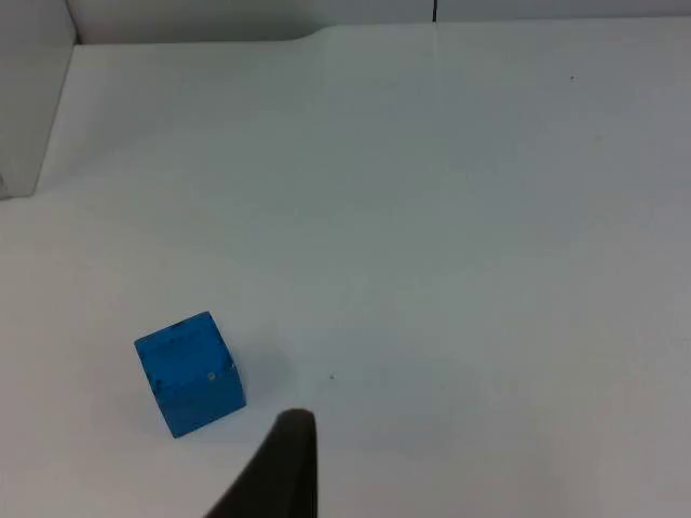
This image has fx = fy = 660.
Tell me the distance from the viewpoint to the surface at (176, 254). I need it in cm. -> 52.7
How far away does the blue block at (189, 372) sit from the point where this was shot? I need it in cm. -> 39.8
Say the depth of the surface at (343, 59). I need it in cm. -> 69.3
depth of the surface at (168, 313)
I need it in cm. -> 48.9
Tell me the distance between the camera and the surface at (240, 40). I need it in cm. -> 74.4
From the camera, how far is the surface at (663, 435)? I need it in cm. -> 41.7
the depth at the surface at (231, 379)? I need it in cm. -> 40.7
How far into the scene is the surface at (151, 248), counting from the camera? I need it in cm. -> 53.2
